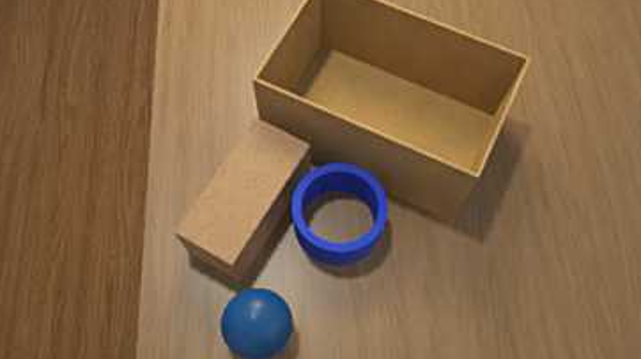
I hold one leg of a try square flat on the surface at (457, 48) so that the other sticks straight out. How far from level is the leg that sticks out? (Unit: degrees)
0 deg
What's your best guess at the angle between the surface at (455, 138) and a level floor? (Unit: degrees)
0 deg
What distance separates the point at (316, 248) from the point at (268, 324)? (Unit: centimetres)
9.1 cm
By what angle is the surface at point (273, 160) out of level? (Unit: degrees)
0 deg
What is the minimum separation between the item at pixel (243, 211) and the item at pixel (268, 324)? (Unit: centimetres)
2.1 cm
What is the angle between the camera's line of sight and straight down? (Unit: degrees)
25 deg
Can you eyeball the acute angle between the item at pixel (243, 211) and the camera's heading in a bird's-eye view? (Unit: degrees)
28 deg
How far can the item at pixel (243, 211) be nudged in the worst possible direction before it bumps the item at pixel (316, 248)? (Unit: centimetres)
0.9 cm
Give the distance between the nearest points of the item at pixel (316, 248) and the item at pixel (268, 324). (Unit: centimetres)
5.6 cm
